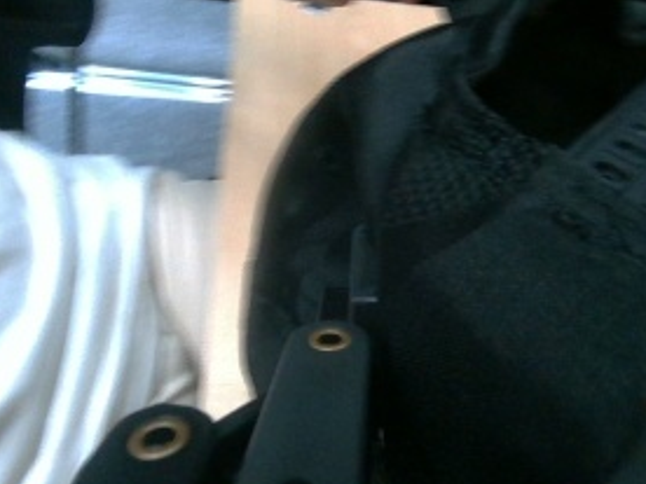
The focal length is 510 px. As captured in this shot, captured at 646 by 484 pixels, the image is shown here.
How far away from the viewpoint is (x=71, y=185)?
0.343 meters

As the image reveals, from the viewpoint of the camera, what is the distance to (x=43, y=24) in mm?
396

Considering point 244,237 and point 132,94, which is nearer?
point 244,237

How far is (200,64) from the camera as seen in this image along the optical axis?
4.632ft

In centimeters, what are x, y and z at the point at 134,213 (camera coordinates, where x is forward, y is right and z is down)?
(35.4, -12.7, -1.9)

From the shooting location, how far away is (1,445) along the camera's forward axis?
0.231m

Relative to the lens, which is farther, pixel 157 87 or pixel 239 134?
pixel 157 87

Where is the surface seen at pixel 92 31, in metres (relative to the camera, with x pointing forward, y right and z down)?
(0.418, -0.183, -0.169)

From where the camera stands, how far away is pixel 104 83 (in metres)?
1.317

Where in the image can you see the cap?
(520, 309)

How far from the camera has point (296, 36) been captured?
0.475 metres

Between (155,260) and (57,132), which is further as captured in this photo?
(57,132)

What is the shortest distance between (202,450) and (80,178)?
336 mm

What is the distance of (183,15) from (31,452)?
153.6 centimetres

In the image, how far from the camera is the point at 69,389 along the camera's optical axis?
10.17 inches

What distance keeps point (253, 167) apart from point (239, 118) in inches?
2.14

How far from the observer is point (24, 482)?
0.235 metres

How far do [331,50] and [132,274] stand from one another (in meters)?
0.276
